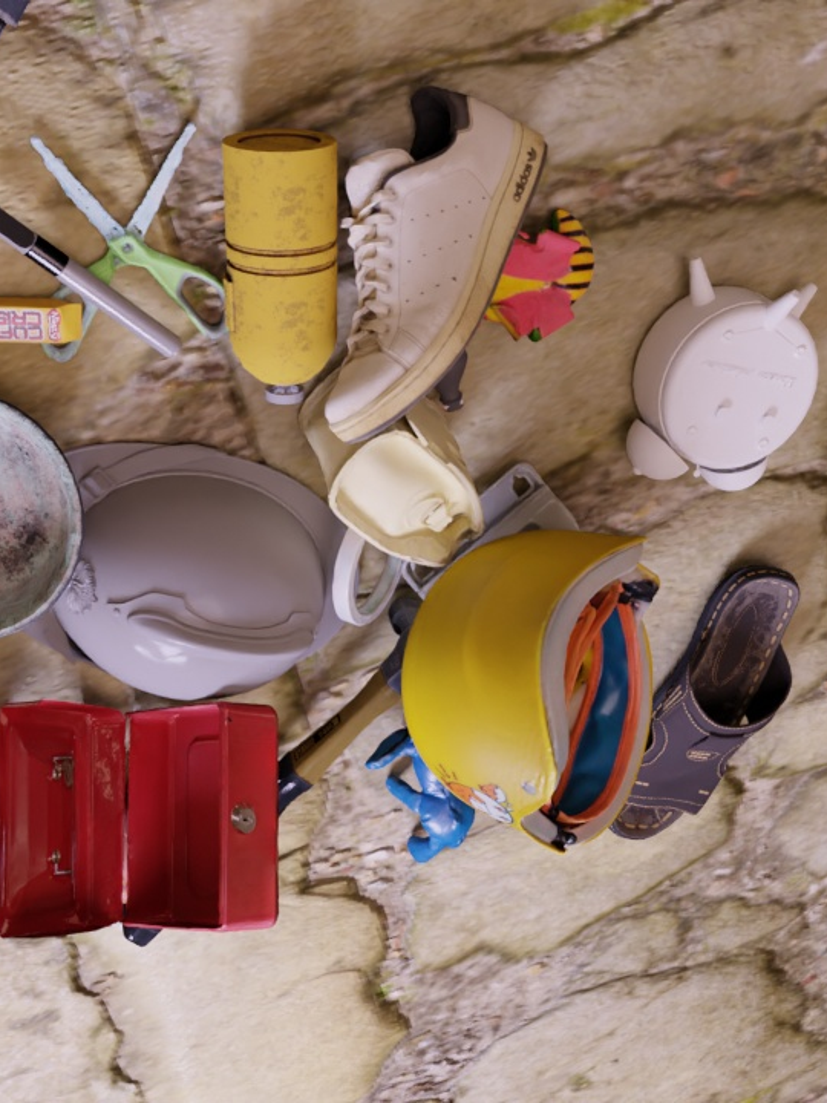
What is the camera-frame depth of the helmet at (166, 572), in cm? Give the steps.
Edge pixels: (32, 627), (343, 627)
Real size across the view ≈ 20.7 cm
Apparent size = 343 - 32 = 311 px
Focal length ≈ 1410 px
Distance from the camera = focal length × real size / apparent size = 1410 × 20.7 / 311 = 93.8 cm
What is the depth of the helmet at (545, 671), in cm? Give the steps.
Edge pixels: (558, 530), (558, 850)
Real size across the view ≈ 21.7 cm
Apparent size = 850 - 530 = 320 px
Distance from the camera = focal length × real size / apparent size = 1410 × 21.7 / 320 = 95.6 cm
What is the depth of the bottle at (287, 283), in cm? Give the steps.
Edge pixels: (279, 128), (279, 404)
Real size across the view ≈ 17.2 cm
Apparent size = 404 - 128 = 276 px
Distance from the camera = focal length × real size / apparent size = 1410 × 17.2 / 276 = 87.9 cm
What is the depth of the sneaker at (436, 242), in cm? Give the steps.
Edge pixels: (477, 98), (338, 439)
Real size across the view ≈ 22.3 cm
Apparent size = √((477 - 338)² + (439 - 98)²) = 368 px
Distance from the camera = focal length × real size / apparent size = 1410 × 22.3 / 368 = 85.4 cm
